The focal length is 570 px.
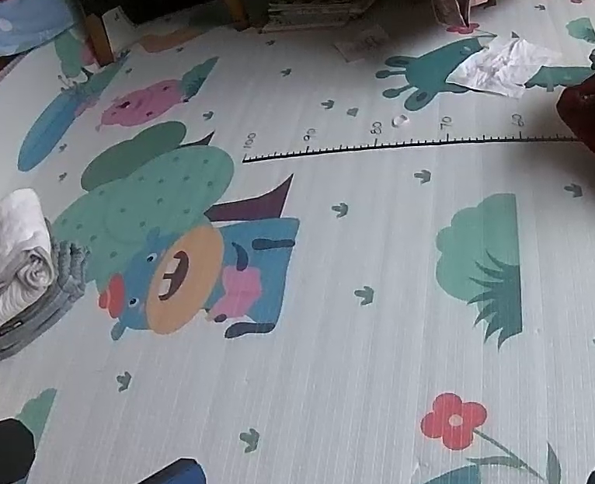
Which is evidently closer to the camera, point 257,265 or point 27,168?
point 257,265

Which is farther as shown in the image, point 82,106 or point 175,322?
point 82,106

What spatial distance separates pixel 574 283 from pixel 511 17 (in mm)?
633

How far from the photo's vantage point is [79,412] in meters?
0.64

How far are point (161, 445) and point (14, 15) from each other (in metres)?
0.98

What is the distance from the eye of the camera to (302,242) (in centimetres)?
70.8

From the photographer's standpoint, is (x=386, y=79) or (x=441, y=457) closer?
(x=441, y=457)

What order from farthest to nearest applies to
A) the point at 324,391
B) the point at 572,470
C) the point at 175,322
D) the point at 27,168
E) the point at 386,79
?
the point at 27,168 → the point at 386,79 → the point at 175,322 → the point at 324,391 → the point at 572,470

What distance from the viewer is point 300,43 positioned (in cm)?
108.6

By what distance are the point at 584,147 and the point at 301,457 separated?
20.72 inches

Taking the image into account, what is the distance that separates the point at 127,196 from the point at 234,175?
19.0cm

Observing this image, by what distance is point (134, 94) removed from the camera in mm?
1167

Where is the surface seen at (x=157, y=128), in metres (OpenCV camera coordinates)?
(-0.258, -0.210, 1.027)

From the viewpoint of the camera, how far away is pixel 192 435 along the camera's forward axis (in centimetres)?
57.1

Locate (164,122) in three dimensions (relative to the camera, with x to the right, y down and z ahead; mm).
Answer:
(-246, -222, 1031)

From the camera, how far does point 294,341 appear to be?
611 mm

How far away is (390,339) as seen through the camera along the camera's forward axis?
578 millimetres

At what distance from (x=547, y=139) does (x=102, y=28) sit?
107.2 centimetres

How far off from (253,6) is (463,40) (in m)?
0.54

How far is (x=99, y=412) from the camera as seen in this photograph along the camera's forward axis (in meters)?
0.63

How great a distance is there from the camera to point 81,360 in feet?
2.27

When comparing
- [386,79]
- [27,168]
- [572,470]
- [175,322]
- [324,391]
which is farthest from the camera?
[27,168]

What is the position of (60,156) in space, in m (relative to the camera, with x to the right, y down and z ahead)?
(-0.481, -0.183, 1.098)
